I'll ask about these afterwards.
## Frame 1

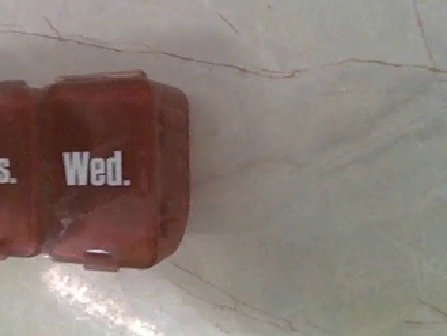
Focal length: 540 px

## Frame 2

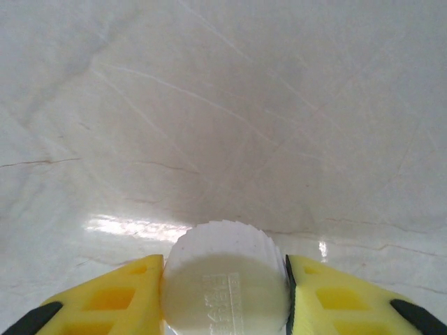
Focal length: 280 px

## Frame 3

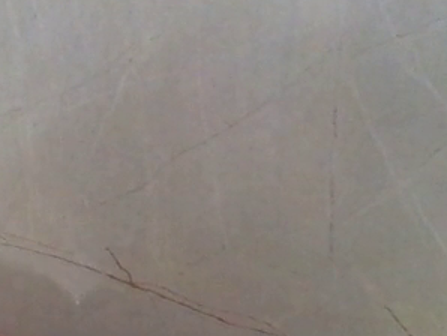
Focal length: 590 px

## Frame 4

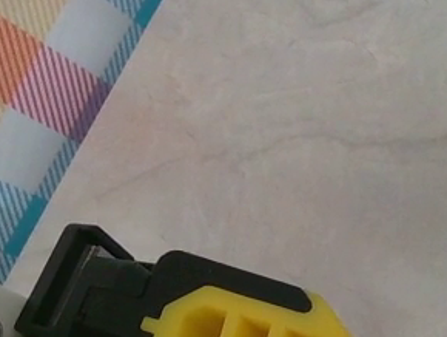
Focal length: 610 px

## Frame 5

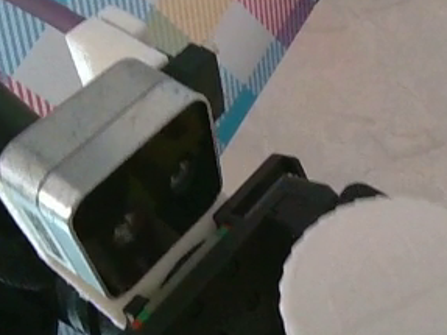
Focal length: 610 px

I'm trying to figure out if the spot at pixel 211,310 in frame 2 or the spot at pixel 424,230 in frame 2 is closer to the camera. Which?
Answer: the spot at pixel 211,310 in frame 2
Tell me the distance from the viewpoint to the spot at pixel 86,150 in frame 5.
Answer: 12.8cm
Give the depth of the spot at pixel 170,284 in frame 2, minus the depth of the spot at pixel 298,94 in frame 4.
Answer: -43.0cm
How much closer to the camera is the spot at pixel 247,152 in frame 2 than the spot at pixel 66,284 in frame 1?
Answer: 3.6cm
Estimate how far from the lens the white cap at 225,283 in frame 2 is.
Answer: 7.7cm
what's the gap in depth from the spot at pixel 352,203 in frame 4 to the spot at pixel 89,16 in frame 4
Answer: 34.6cm
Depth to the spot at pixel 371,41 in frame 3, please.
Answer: 8.9cm
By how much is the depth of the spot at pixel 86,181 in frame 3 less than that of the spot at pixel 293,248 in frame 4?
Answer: 34.0cm
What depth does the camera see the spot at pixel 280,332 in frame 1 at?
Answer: 12.2cm
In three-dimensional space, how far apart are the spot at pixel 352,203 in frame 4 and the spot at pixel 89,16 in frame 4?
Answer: 48.1cm
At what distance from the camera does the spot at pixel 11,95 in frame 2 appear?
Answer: 10.4cm
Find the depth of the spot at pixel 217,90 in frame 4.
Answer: 58.4cm
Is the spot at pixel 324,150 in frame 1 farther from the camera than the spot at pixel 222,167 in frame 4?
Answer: no
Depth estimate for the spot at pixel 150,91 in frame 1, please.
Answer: 10.5cm
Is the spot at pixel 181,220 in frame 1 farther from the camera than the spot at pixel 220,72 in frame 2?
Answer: yes
